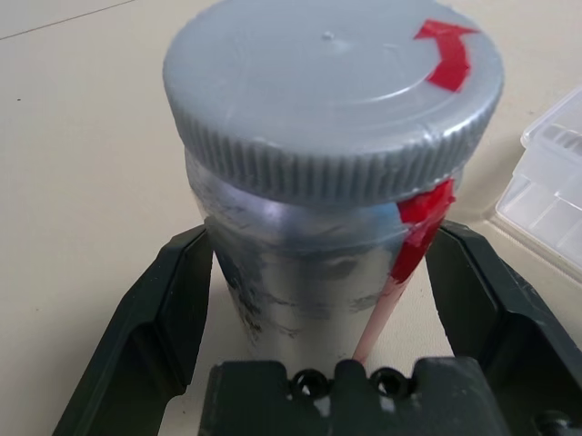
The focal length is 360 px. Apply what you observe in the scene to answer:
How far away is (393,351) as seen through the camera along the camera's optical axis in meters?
0.13

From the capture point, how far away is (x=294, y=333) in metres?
0.08

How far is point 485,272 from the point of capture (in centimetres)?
8.5

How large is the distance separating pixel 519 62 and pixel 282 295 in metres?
0.29

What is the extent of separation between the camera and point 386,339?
0.14 metres

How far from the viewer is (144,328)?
7.3 cm

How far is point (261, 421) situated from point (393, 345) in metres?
0.09

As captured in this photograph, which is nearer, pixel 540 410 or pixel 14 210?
pixel 540 410

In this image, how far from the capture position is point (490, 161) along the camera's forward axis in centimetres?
19.7

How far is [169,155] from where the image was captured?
186 mm

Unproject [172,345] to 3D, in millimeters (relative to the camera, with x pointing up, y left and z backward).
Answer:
(-27, 26, -78)

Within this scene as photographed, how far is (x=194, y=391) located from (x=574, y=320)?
148 millimetres

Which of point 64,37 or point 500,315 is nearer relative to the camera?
point 500,315

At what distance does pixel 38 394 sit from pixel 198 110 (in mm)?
126

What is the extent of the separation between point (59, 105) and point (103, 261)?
0.12 m

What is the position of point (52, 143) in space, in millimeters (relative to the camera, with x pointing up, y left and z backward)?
(40, 126, -188)

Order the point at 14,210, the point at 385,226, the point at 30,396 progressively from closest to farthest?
the point at 385,226 < the point at 30,396 < the point at 14,210

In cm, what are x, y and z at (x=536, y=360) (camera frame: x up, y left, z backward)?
(-2.8, -4.9, -7.1)

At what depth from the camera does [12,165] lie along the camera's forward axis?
0.584 ft

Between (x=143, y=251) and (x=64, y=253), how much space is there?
0.03 metres

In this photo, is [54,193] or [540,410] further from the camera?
[54,193]

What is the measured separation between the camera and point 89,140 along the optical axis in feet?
0.63

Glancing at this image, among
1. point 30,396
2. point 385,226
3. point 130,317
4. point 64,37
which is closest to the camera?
point 385,226
